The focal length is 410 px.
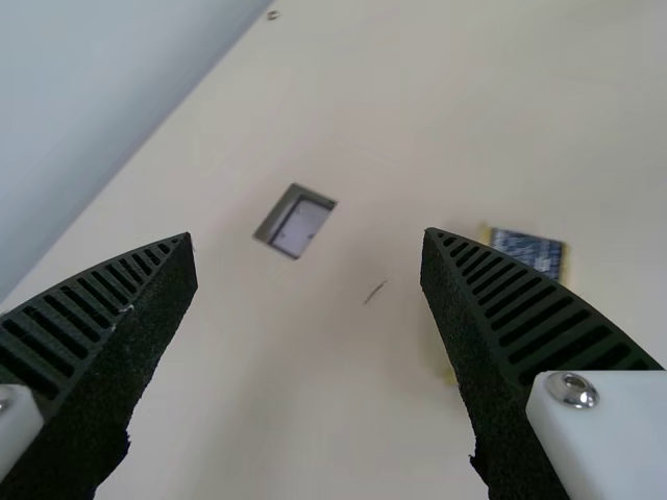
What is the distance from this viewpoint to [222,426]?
281 mm

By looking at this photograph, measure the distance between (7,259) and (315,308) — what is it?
1.187 ft

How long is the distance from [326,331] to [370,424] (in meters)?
0.07

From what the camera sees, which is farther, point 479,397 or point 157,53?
point 157,53

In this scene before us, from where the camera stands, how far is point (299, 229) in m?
0.34

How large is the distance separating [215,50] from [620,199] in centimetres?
48.6

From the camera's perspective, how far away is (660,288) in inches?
10.00

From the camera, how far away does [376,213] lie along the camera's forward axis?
1.071ft

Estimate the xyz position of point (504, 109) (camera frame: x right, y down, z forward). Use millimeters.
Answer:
(144, -112, 339)

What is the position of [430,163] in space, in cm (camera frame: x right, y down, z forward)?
(8.0, -6.6, 33.4)

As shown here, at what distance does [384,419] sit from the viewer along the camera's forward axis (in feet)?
0.84

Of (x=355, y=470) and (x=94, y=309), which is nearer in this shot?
(x=94, y=309)

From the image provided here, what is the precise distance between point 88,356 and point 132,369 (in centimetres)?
1.7

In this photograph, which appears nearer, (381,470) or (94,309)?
(94,309)

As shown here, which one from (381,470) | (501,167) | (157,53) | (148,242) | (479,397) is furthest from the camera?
(157,53)

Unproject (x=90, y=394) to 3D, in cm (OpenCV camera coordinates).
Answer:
(-4.8, 3.0, 7.9)

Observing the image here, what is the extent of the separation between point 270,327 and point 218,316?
47 millimetres

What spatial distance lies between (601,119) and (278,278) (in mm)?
283

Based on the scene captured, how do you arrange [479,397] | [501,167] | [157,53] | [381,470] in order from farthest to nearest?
[157,53] → [501,167] → [381,470] → [479,397]

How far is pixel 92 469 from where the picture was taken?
0.08 m

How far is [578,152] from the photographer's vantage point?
0.31 meters

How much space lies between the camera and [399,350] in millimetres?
274

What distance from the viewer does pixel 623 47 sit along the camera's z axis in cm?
33.8
